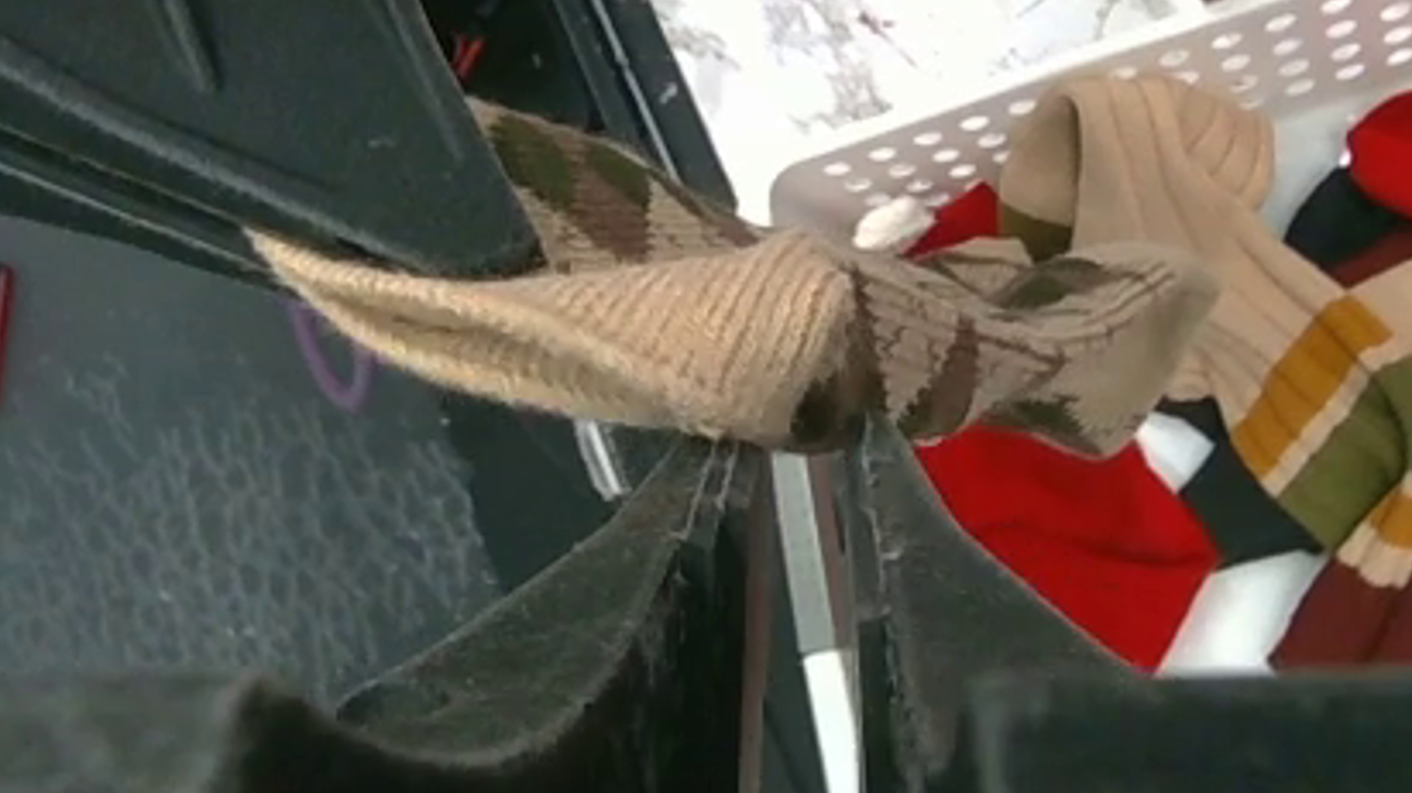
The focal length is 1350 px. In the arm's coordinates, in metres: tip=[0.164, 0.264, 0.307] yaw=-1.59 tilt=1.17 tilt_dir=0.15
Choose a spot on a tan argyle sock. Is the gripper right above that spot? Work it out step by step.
Tan argyle sock: pixel (681, 320)
Spot straight below the gripper: (1192, 556)
Gap right in the picture ≈ -0.008 m
Gap up in the picture ≈ 0.012 m
Picture right, in the arm's axes = (cos(yaw), sin(yaw)) = (cos(-1.59), sin(-1.59)) = (-0.019, -1.000)
Picture up, in the arm's axes = (-sin(yaw), cos(yaw)) = (1.000, -0.019)
Move = gap right × picture right + gap up × picture up = -0.008 × (-0.019, -1.000) + 0.012 × (1.000, -0.019) = (0.012, 0.008) m
Goal = tip + move = (0.164, 0.264) + (0.012, 0.008) = (0.176, 0.272) m
Distance to move = √(0.012² + 0.008²) = 0.014 m
Lined up (within 0.02 m)? 0.014 < 0.02, so yes
